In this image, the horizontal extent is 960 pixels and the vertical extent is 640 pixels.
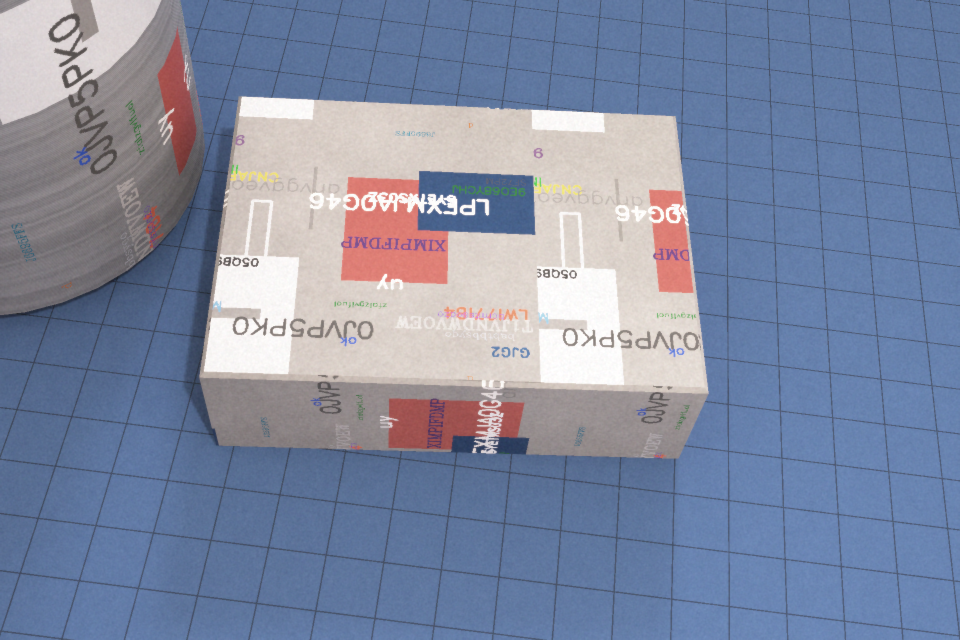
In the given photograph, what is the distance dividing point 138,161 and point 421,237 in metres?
0.054

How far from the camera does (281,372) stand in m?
0.208

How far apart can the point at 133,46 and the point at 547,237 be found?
0.264 ft

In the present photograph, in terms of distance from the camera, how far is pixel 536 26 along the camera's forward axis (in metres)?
0.295

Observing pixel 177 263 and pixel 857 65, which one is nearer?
pixel 177 263

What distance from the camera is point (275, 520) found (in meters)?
0.222

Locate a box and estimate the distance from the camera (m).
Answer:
(453, 282), 0.220 m

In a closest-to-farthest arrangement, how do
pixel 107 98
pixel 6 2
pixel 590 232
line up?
pixel 6 2, pixel 107 98, pixel 590 232

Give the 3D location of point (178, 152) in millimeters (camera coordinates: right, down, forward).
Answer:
(-59, -33, 238)

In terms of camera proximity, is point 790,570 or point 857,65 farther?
point 857,65

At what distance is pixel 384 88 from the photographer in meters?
0.281

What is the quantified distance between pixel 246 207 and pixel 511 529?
0.077 metres

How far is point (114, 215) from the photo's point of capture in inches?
8.97

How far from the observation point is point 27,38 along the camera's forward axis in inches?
7.30

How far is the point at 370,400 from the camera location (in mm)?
214

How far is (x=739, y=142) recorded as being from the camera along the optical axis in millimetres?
280

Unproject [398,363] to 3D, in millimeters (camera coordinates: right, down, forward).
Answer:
(-14, 8, 210)

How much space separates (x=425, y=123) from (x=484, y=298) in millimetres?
43
